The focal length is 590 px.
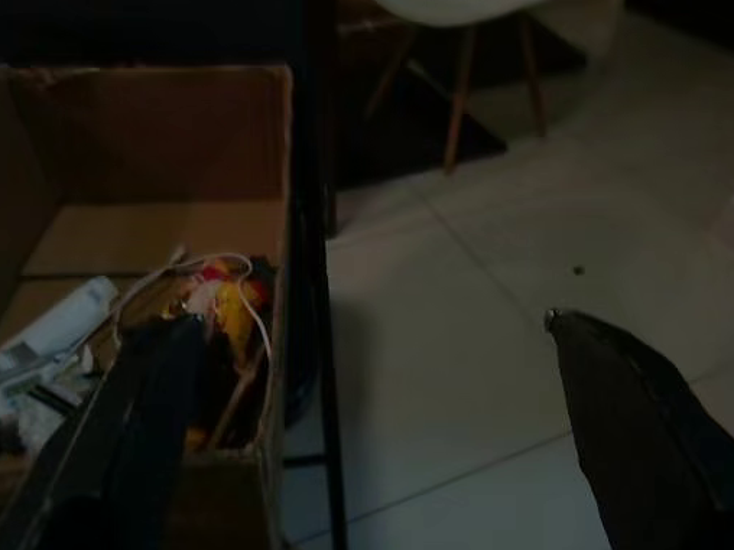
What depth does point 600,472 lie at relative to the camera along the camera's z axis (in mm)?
92

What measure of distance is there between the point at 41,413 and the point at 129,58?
40.7 cm

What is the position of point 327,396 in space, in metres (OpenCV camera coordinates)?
(-0.050, 0.152, 0.733)

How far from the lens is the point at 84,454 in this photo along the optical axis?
6.6 centimetres

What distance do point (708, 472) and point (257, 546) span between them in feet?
1.016

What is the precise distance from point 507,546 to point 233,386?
583 millimetres

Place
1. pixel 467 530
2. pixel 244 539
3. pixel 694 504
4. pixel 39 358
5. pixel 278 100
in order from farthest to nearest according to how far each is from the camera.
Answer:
pixel 467 530 > pixel 278 100 > pixel 39 358 > pixel 244 539 > pixel 694 504

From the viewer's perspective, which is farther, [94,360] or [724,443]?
[94,360]

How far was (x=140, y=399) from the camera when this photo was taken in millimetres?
76

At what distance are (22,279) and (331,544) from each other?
54.2 centimetres

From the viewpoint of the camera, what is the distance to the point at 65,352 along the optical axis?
0.536m

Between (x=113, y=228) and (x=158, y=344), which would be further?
(x=113, y=228)

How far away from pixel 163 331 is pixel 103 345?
52.1 centimetres

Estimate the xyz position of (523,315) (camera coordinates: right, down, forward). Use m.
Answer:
(0.311, 0.080, 1.177)

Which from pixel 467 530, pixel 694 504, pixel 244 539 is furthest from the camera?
pixel 467 530

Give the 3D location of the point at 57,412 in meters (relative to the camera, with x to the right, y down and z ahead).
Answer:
(-0.242, 0.108, 0.443)

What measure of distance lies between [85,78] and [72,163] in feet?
0.384

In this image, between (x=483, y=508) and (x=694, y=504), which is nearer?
(x=694, y=504)

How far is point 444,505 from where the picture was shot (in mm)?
912

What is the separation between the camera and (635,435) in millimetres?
82

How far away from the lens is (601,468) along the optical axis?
0.299 ft

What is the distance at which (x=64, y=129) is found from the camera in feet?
2.136

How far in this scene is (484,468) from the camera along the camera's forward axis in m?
0.956
